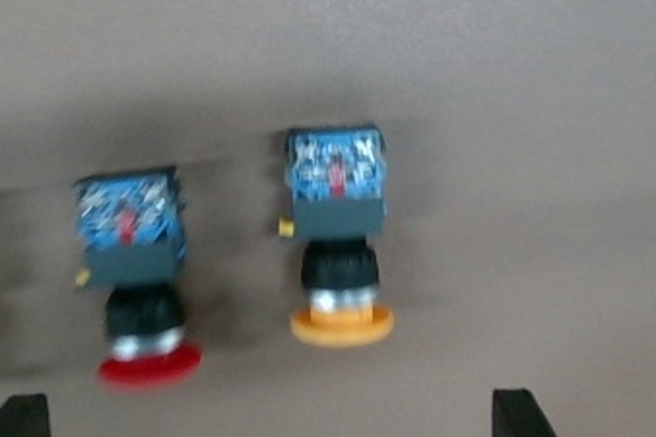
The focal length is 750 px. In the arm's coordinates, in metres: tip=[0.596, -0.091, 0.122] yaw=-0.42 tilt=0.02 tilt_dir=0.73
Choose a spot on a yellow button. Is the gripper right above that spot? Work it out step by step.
Yellow button: pixel (340, 226)
Going straight down, the gripper lands at: (287, 244)
Error right in the picture ≈ 0.020 m
Error up in the picture ≈ 0.013 m
Picture right, in the arm's axes = (cos(yaw), sin(yaw)) = (cos(-0.42), sin(-0.42)) = (0.913, -0.408)
Picture up, in the arm's axes = (-sin(yaw), cos(yaw)) = (0.408, 0.913)
Move = error right × picture right + error up × picture up = 0.020 × (0.913, -0.408) + 0.013 × (0.408, 0.913) = (0.024, 0.004) m
Target = tip + move = (0.596, -0.091) + (0.024, 0.004) = (0.620, -0.087) m
Length of the move = √(0.024² + 0.004²) = 0.024 m
Lined up (within 0.02 m)? 0.024 ≥ 0.02, so no
